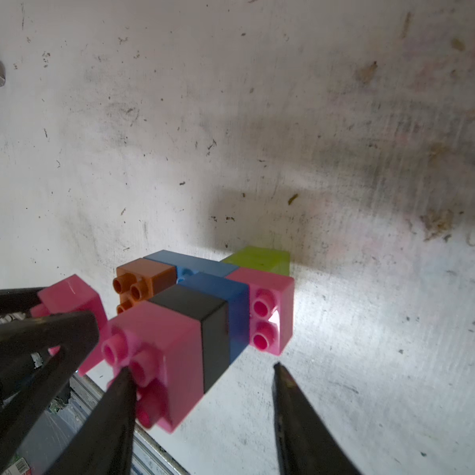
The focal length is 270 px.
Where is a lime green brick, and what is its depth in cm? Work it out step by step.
Pixel: (253, 258)
Opposite edges: (234, 253), (289, 264)
Size in pixels = √((289 − 234)² + (264 − 253)²) = 56 px
Actual size ≈ 3.6 cm
Depth = focal length × actual size ÷ size in pixels = 270 × 3.6 ÷ 56 = 17.4 cm
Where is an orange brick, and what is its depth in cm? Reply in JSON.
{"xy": [145, 278], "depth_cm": 15.4}
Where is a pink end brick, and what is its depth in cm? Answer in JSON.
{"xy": [272, 287], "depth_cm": 13.3}
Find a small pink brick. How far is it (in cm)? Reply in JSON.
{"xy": [69, 295], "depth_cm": 13.8}
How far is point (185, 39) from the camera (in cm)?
18.6
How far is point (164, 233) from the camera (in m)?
0.233
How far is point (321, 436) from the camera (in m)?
0.066
